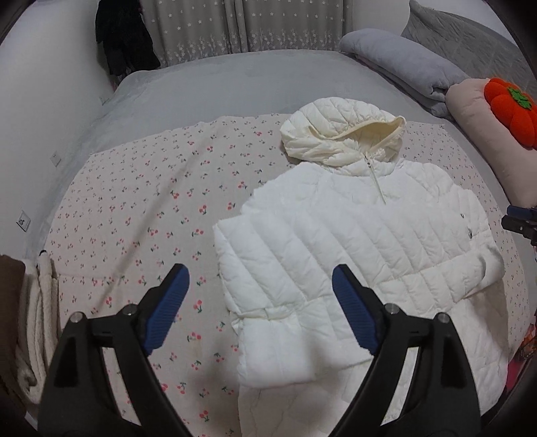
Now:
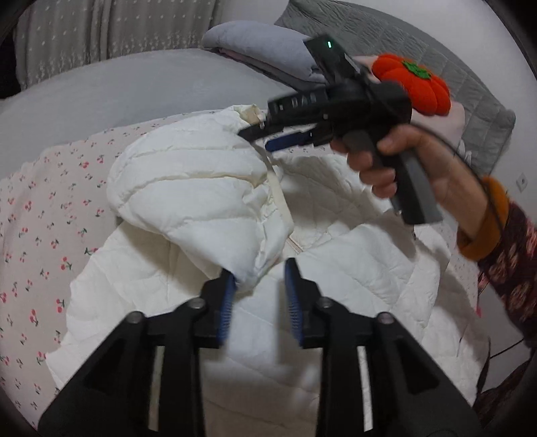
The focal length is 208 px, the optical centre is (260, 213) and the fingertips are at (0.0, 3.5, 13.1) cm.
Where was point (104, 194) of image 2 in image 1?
[275, 154]
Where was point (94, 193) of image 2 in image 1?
[266, 152]
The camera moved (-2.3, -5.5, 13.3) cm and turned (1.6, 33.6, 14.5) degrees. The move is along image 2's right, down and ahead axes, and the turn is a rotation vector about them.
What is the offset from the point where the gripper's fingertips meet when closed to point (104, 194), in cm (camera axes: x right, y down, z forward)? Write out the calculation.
In image 1: (275, 154)
Lens distortion: too large to triangulate
Estimated depth ~ 20.6 cm
Right of the camera ~ -19.7 cm
Down from the camera ~ -2.4 cm
Offset = (right, down, depth) - fingertips = (-19.7, -2.4, 20.6) - (0.0, 3.5, 13.1) = (-19.7, -5.9, 7.5) cm
Would the fingertips close on that exact spot? no
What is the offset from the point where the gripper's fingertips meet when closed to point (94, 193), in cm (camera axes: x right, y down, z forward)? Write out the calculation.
In image 1: (266, 152)
Lens distortion: too large to triangulate
Estimated depth ~ 20.2 cm
Right of the camera ~ -21.4 cm
Down from the camera ~ -2.6 cm
Offset = (right, down, depth) - fingertips = (-21.4, -2.6, 20.2) - (0.0, 3.5, 13.1) = (-21.4, -6.1, 7.1) cm
Would the fingertips close on that exact spot? no
